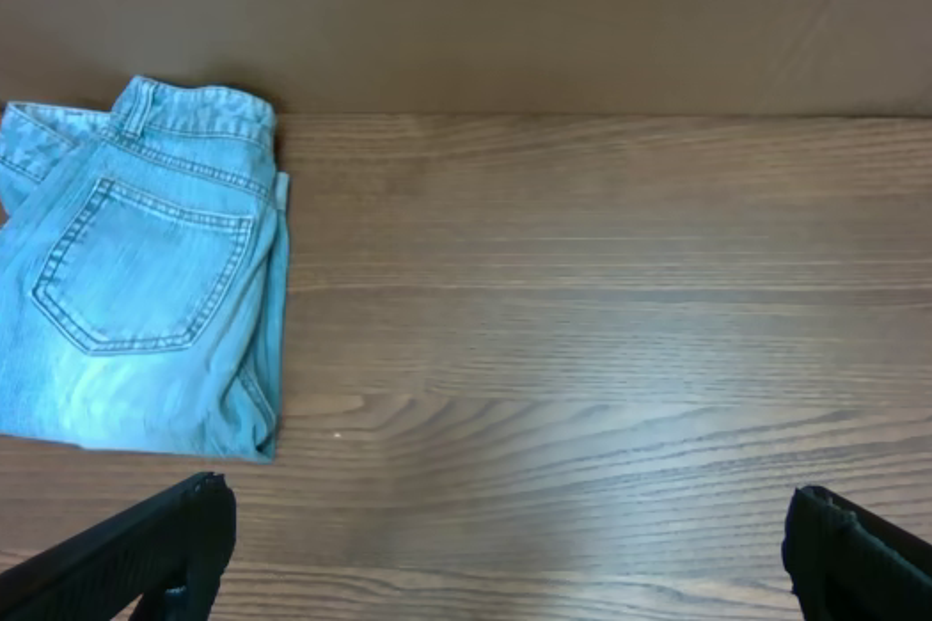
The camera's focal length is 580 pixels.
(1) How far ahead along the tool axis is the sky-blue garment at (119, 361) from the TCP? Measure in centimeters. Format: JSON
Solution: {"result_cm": 26.7}
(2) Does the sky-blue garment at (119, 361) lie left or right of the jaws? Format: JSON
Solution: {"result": "left"}
